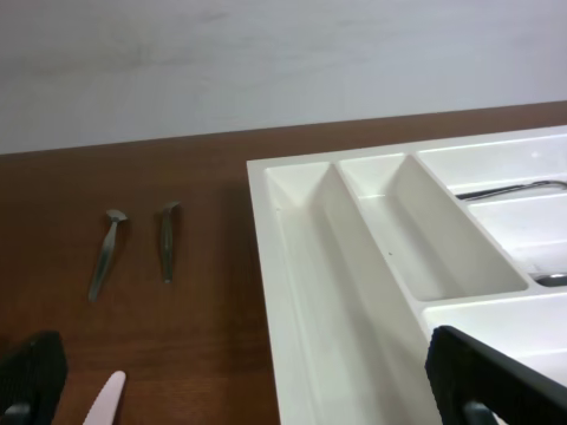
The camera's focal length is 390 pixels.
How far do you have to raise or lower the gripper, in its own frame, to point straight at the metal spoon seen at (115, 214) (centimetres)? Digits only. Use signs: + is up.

-12.1

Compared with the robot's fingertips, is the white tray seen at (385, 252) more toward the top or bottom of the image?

top

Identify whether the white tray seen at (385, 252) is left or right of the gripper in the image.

right

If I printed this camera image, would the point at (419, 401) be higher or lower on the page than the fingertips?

lower

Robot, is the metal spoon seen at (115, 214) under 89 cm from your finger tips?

yes

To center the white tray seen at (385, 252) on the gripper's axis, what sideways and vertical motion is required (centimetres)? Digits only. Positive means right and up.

10.4, -8.2

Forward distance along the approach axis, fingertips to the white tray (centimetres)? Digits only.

17.8

